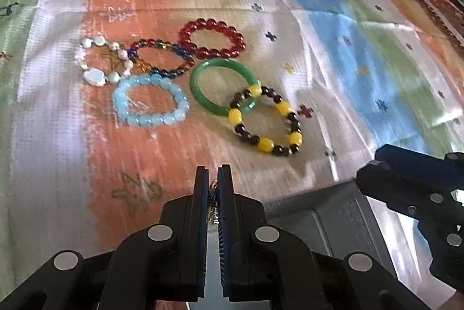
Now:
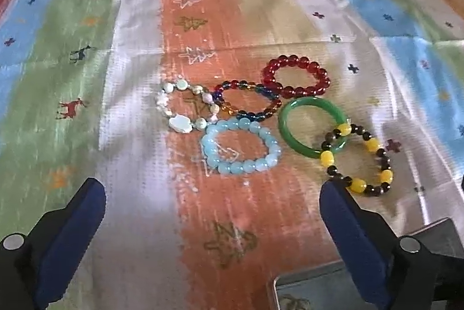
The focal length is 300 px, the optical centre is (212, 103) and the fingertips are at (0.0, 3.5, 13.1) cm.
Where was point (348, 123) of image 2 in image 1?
[258, 85]
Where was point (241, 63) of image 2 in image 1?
[160, 23]
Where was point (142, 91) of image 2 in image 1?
[62, 46]
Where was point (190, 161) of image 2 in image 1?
[101, 113]
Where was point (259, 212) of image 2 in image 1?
[165, 164]
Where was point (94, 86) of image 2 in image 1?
[18, 40]
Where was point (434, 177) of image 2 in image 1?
[346, 145]
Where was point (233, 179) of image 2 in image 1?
[141, 131]
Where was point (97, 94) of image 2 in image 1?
[19, 48]
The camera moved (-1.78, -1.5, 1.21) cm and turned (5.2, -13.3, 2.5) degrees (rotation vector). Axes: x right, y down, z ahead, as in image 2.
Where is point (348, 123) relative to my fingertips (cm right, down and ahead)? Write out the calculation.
Same point in image 1: (258, 85)
Lens distortion: too large to triangulate
Depth by eye: about 27.8 cm
Right of the camera: about 13.6 cm
Down from the camera: about 2.0 cm
Offset = (right, down, depth) - fingertips = (13.6, 2.0, 27.8) - (0.0, 3.5, 13.1) = (13.6, -1.5, 14.7) cm
Would closing now pinch that exact spot? no
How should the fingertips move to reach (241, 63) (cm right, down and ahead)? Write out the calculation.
Same point in image 1: (160, 23)
Lens distortion: too large to triangulate
Depth by eye: about 34.9 cm
Right of the camera = (x - centre x) * depth / focal length = (241 - 212) * 34.9 / 300 = 3.4 cm
Down from the camera = (y - centre y) * depth / focal length = (63 - 103) * 34.9 / 300 = -4.7 cm
Offset = (right, down, depth) - fingertips = (3.4, -4.7, 34.9) - (0.0, 3.5, 13.1) = (3.4, -8.2, 21.8) cm
Would closing now pinch that exact spot? no
